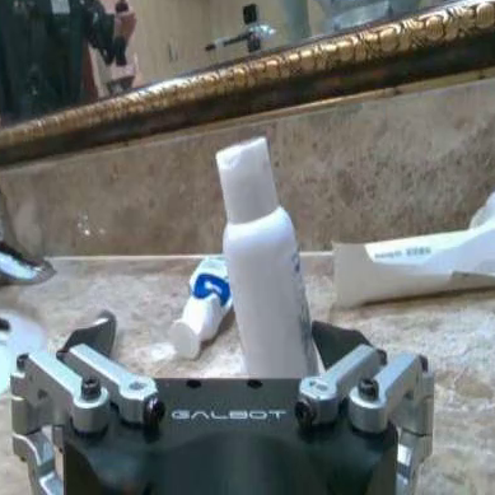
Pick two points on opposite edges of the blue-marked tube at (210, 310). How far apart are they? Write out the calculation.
True size ≈ 3.7 cm
Edge pixels: (186, 300), (225, 316)
Size in pixels = √((225 - 186)² + (316 - 300)²) = 42 px
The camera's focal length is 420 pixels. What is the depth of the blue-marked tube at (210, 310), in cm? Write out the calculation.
Distance = focal length × true size / size in pixels = 420 × 3.7 / 42 = 37.0 cm
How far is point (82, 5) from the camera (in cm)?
164.4
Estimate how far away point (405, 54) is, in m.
0.400
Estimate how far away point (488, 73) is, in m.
0.379
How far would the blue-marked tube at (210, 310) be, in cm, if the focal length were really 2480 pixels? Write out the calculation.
Distance = focal length × true size / size in pixels = 2480 × 3.7 / 42 = 218.5 cm
